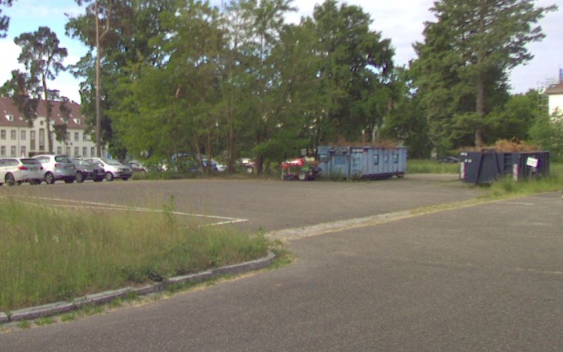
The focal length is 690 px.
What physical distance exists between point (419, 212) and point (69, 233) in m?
12.5

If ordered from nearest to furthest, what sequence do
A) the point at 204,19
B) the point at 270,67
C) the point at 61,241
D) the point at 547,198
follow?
the point at 61,241 → the point at 547,198 → the point at 270,67 → the point at 204,19

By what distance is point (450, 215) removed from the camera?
708 inches

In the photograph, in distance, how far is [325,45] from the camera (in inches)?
1451

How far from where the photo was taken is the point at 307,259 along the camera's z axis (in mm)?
10494

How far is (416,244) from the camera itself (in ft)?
40.2

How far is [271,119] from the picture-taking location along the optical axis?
37.0m

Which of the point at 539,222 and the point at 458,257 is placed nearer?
the point at 458,257

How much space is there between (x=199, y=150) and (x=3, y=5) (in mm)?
16883

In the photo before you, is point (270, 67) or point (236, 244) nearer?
point (236, 244)

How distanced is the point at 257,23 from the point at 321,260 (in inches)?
1044

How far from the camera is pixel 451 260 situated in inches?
407

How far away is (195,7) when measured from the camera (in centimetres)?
3772

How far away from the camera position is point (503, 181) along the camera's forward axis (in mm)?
30084

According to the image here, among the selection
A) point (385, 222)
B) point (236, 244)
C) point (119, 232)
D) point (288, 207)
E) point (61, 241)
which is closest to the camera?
point (61, 241)

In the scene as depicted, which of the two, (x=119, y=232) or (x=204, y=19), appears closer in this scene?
(x=119, y=232)

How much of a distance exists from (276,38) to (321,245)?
26.0m

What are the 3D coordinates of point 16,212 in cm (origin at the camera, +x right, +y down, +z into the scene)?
(-385, 54, 958)

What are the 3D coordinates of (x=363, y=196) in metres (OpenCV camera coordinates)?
(2.65, 0.66, 24.31)

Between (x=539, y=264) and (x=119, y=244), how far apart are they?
18.5ft

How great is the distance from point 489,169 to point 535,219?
16277 millimetres

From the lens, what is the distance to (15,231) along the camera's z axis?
754cm

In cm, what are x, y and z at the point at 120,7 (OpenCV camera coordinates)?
(-1736, -1778, 7224)
